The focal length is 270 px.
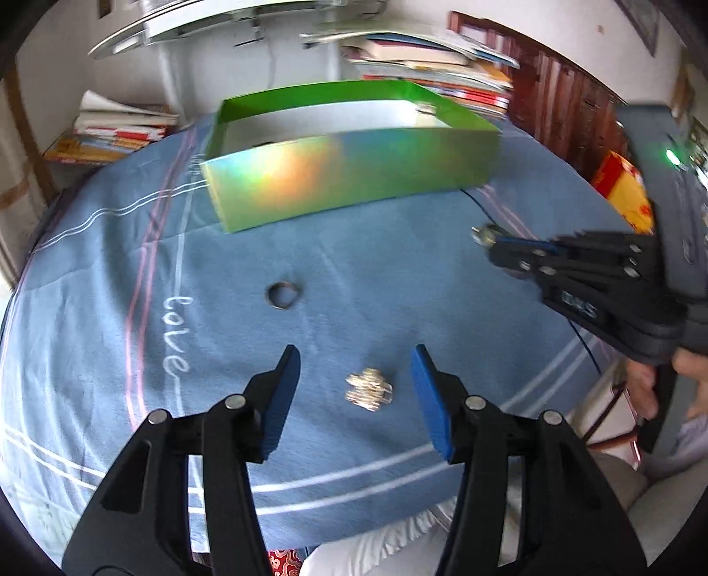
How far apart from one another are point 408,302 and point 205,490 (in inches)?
6.43

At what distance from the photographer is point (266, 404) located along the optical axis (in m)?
0.075

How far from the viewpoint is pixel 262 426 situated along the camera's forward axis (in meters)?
0.067

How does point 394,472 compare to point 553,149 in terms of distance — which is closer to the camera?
point 394,472

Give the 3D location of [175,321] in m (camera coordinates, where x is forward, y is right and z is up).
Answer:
(0.168, -0.131, -0.030)

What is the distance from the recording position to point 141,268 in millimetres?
197

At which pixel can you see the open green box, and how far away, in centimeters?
[349,177], 21.6 centimeters

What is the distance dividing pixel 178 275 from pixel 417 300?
19.0 centimetres

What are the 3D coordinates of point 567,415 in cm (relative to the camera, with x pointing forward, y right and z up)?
(12.7, 14.8, -9.3)

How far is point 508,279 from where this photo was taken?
198mm

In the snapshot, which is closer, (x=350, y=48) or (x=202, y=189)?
(x=202, y=189)

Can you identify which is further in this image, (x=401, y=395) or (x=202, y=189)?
(x=202, y=189)

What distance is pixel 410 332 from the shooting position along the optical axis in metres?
0.170

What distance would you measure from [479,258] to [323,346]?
144 millimetres

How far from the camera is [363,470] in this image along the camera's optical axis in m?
0.119

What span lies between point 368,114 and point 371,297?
1.025 feet

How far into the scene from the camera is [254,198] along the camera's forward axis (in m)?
0.200

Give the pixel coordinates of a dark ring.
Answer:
(283, 296)

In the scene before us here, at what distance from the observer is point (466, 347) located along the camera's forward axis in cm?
16.3
